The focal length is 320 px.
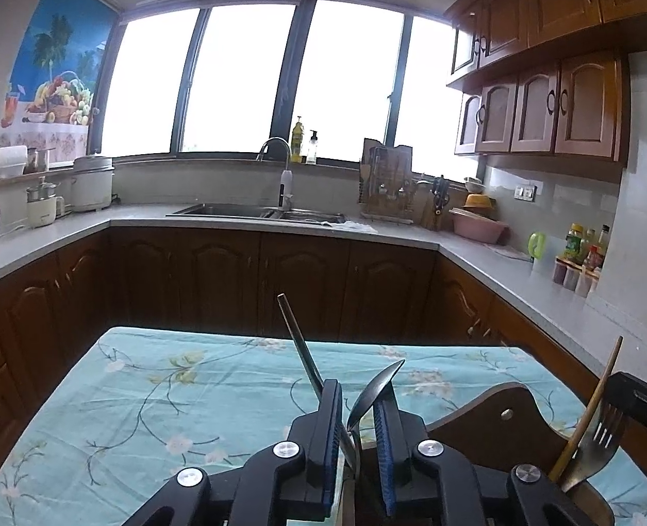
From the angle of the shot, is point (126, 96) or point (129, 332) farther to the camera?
point (126, 96)

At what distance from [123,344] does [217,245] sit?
0.858m

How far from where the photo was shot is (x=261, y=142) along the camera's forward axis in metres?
1.738

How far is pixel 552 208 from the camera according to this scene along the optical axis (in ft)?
3.962

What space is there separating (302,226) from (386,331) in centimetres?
57.0

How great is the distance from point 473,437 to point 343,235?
3.758 feet

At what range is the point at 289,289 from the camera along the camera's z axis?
1.302 m

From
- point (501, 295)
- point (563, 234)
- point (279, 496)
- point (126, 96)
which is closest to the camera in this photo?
point (279, 496)

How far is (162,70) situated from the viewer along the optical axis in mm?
1553

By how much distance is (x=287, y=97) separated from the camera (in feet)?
5.512

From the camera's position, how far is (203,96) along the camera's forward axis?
64.61 inches

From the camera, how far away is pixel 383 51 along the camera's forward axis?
5.385 feet

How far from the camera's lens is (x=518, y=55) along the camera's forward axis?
0.992 m

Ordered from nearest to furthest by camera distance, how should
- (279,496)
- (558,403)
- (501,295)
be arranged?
(279,496), (558,403), (501,295)

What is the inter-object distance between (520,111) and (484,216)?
724 millimetres

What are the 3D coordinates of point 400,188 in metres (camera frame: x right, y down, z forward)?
(0.403, -0.402, 1.685)

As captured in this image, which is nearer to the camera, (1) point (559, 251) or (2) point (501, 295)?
(2) point (501, 295)

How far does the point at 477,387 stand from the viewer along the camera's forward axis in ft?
1.295

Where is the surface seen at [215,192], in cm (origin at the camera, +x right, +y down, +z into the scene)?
(-57.7, -38.7, 166.9)

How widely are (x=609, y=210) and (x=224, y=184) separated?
1.774 m

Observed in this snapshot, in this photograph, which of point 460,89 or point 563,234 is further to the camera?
point 460,89

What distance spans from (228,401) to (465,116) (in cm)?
198.3

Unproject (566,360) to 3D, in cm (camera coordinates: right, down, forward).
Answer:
(45.4, 17.0, 47.0)
